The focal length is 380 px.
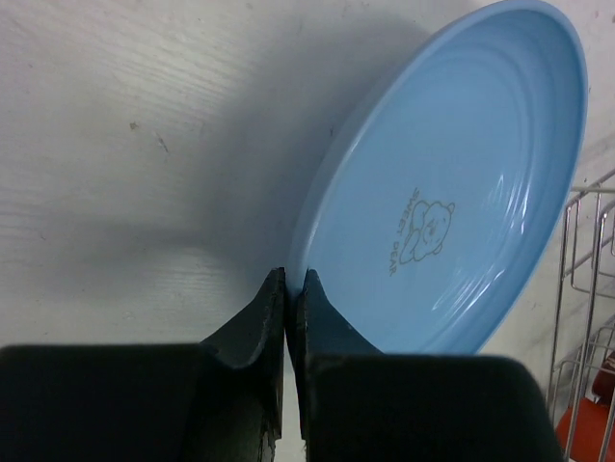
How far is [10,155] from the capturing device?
0.125 m

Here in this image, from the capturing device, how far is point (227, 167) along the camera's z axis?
0.528ft

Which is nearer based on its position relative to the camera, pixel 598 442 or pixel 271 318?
pixel 271 318

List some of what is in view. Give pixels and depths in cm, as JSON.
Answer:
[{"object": "blue plate", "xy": [462, 183], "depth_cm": 19.0}]

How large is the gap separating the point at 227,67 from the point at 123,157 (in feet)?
0.174

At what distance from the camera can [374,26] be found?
17.2 cm

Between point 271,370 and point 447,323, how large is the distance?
0.172m

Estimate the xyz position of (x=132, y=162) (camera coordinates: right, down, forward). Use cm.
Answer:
(-6.6, -2.6, 14.3)

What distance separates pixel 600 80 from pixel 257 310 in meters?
0.312

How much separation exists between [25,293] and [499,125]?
0.719ft

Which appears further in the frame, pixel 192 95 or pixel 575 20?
pixel 575 20

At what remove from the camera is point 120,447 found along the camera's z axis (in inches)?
1.17

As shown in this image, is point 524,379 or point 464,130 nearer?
point 524,379

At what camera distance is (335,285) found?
0.561 feet

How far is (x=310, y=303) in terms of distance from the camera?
10.5 centimetres

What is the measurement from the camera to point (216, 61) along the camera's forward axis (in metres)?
0.146

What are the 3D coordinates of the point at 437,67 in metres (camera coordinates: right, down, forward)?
(0.052, -0.065, 0.149)

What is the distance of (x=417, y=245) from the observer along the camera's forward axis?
0.628ft
